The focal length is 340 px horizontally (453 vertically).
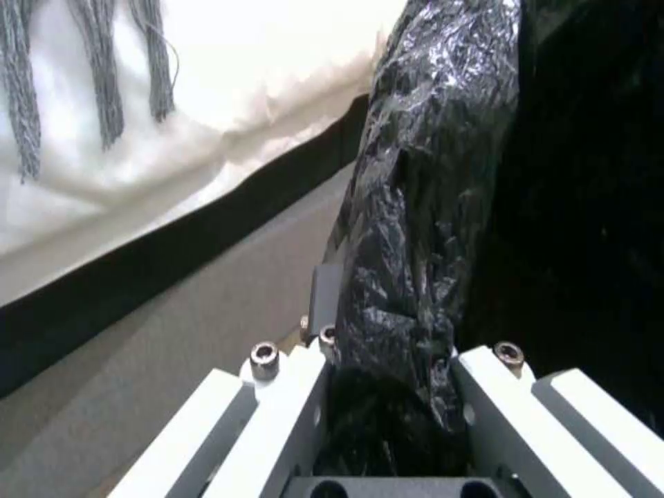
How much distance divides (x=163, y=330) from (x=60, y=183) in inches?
8.33

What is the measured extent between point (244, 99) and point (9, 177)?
0.199 meters

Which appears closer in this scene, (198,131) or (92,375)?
(198,131)

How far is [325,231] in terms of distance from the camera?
2.054 feet

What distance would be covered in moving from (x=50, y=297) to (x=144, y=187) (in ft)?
0.349

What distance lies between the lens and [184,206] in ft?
1.108

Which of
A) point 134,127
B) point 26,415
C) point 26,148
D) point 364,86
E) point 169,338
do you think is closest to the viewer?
point 26,148

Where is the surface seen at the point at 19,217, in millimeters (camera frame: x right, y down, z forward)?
(-207, -16, 221)

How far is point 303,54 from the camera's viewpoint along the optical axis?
418mm

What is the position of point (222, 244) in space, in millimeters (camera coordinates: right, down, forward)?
(-147, -7, 445)

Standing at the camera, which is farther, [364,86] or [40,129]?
[364,86]

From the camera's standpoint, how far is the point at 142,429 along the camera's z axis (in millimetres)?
438

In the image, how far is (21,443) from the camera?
0.346m

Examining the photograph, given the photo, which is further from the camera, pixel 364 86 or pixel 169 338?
pixel 364 86

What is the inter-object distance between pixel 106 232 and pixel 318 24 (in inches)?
12.04

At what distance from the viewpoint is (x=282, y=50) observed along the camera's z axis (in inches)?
15.28

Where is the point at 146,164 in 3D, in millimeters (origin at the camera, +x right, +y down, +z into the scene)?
(-157, -54, 282)

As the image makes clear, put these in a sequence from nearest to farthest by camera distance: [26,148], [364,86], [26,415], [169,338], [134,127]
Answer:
[26,148] < [134,127] < [26,415] < [169,338] < [364,86]

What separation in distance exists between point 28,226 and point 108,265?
3.85 inches

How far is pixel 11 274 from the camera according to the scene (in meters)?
0.234

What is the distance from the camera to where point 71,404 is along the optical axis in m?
0.369

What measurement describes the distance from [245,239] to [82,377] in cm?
22.2

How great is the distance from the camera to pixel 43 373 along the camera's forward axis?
340mm
